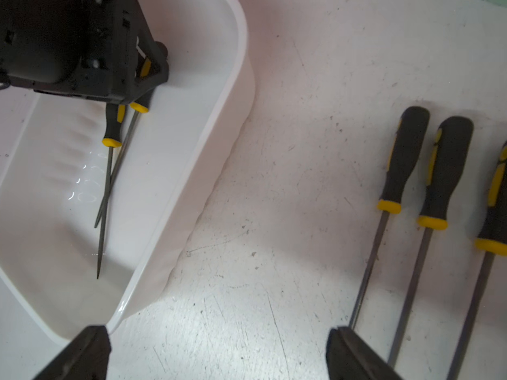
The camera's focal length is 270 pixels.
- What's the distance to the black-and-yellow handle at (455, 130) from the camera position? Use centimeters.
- Around 15.7 centimeters.
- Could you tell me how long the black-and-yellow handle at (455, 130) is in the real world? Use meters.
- Around 0.063 meters.
